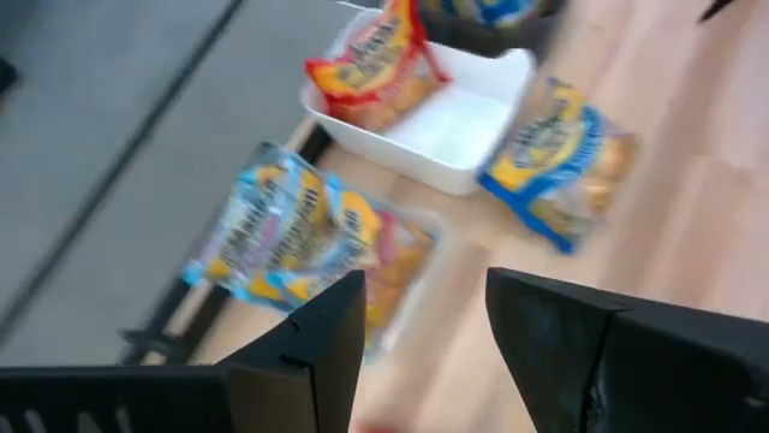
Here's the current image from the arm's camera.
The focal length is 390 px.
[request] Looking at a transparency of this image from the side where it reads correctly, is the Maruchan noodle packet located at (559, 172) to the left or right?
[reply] right
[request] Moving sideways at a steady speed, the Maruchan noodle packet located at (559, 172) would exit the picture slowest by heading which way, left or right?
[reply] left
